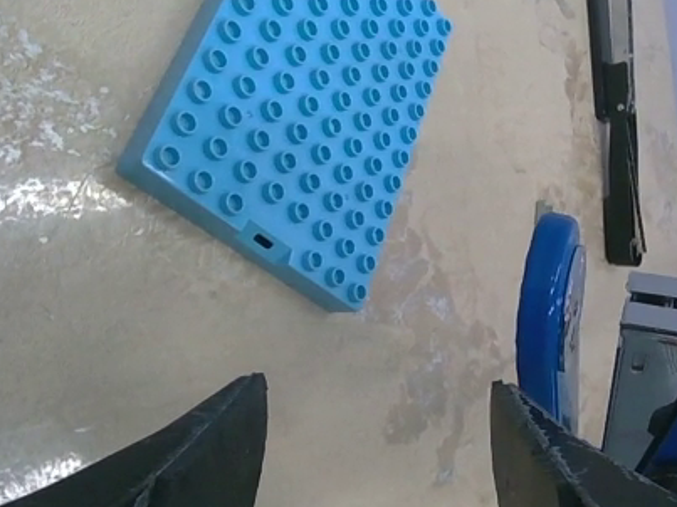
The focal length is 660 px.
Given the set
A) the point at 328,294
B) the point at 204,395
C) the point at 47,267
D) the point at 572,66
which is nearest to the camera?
the point at 47,267

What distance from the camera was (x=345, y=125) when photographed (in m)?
0.325

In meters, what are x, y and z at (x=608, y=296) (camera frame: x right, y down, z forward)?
(0.249, 0.039, 0.578)

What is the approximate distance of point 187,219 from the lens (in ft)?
0.921

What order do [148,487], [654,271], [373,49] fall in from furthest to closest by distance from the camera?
[654,271], [373,49], [148,487]

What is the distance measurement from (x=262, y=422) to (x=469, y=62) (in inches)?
13.97

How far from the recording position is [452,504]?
391mm

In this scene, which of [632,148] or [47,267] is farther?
[632,148]

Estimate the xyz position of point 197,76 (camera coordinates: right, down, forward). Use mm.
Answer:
(-55, -69, 268)

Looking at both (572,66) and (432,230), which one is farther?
(572,66)

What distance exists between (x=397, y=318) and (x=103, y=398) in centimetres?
17.0

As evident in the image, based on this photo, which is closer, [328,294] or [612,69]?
[328,294]

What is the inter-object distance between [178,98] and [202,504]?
19.1cm

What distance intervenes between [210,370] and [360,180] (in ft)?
0.383

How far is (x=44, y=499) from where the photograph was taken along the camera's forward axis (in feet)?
0.272

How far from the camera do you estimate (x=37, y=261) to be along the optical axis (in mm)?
239

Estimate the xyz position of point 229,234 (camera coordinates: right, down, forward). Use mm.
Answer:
(-45, -8, 281)

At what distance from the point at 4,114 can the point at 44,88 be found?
0.70 inches

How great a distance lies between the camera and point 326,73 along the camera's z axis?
1.031 feet

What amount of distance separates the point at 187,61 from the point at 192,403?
138 millimetres

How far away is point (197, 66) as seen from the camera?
268mm

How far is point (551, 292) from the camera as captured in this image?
135mm

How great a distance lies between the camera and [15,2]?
0.242 metres
